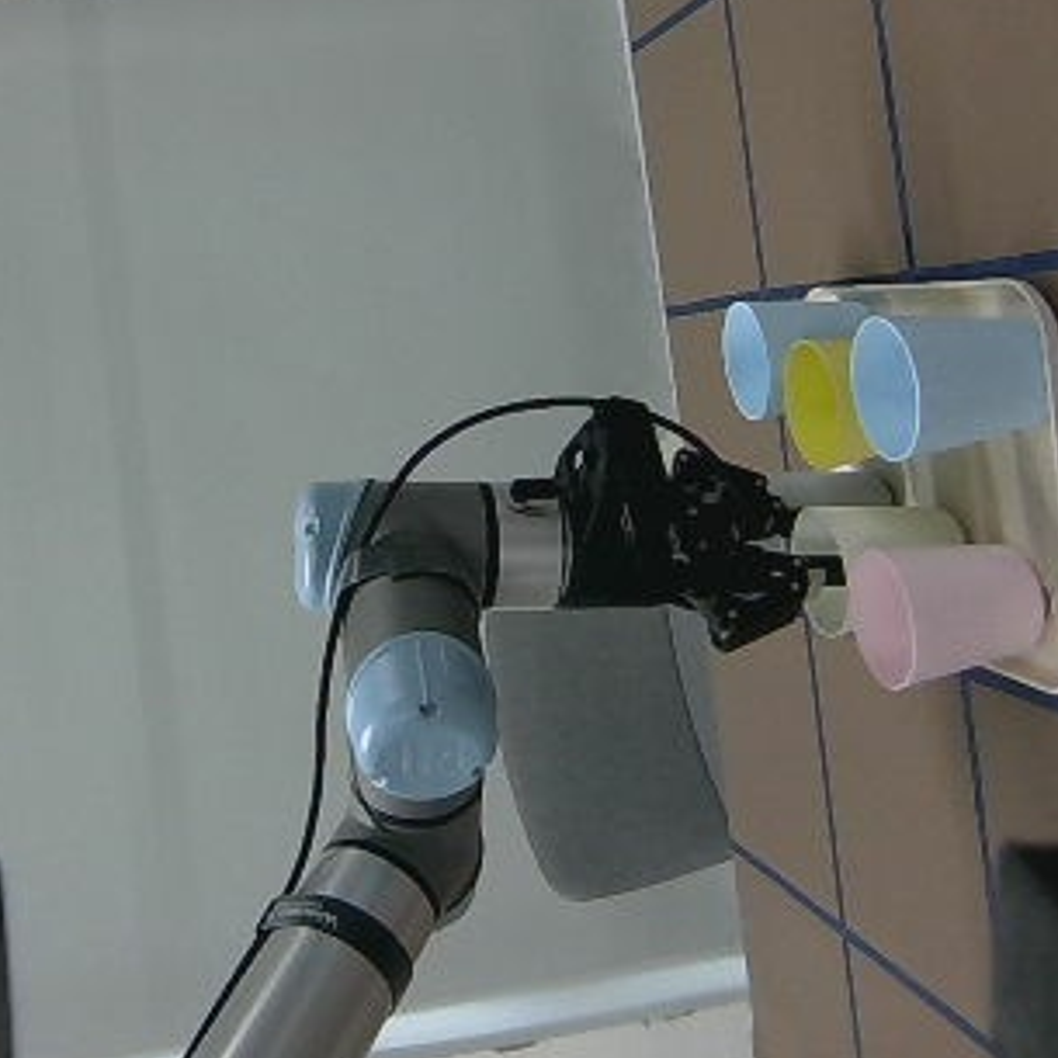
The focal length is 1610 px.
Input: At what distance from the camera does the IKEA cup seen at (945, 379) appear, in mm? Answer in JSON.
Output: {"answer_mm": 807}
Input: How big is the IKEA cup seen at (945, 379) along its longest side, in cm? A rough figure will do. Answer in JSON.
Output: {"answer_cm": 9}
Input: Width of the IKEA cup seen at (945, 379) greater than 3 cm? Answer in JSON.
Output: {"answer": true}
